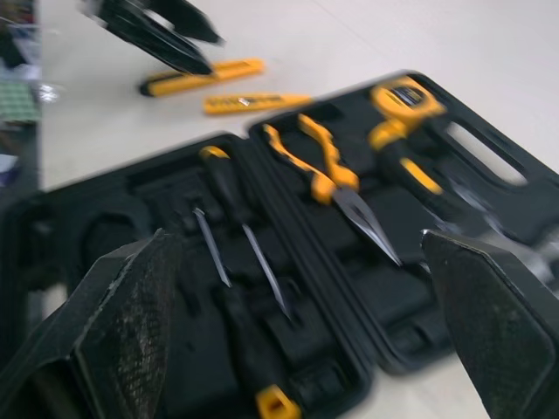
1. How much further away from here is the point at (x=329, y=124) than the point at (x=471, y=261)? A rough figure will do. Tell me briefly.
23 centimetres more distance.
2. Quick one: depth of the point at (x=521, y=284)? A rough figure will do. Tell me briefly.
6 centimetres or so.
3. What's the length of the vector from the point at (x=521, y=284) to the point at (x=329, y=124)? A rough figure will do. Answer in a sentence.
It comes to 26 centimetres.
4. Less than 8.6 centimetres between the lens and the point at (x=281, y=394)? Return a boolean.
False
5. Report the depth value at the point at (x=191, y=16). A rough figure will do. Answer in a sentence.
The depth is 37 centimetres.
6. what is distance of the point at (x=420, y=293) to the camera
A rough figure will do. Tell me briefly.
22 centimetres, roughly.
